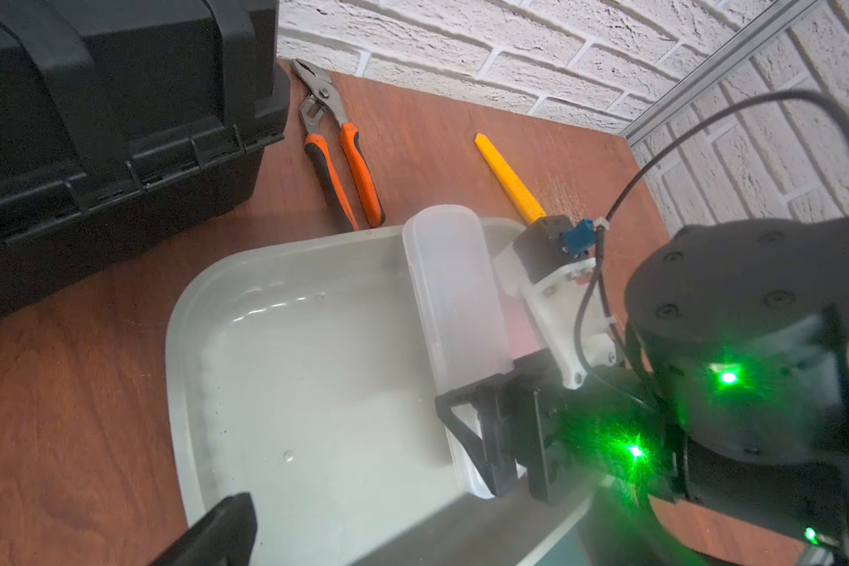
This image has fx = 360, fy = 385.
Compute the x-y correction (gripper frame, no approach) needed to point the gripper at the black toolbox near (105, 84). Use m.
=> 0.132 left, 0.095 up
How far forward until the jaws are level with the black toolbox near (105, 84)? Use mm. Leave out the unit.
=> 108
